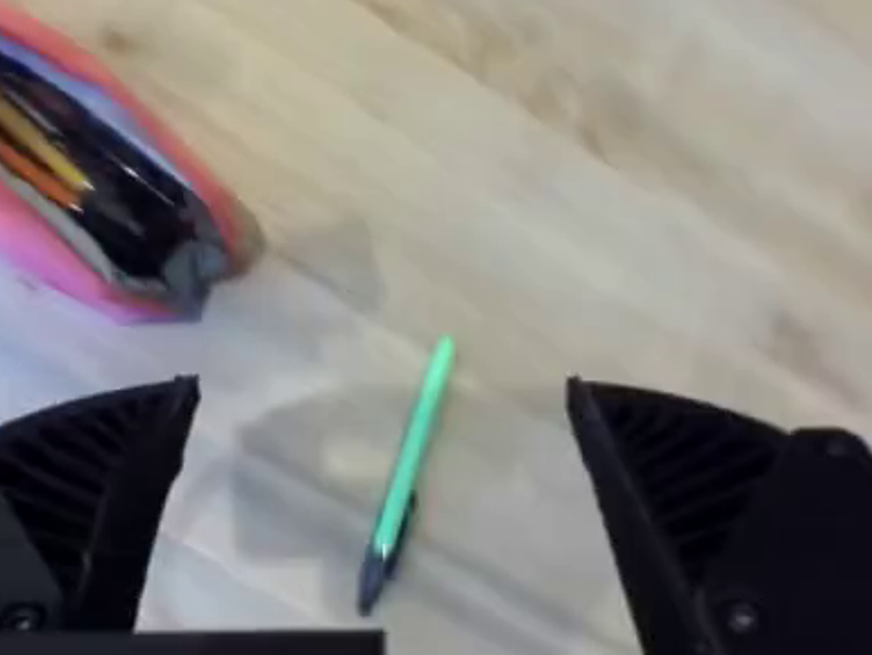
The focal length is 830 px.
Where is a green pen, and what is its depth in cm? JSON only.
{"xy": [397, 508], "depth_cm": 41.2}
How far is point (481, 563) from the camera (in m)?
0.422
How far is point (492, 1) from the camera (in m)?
0.439
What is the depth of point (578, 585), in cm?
42.5
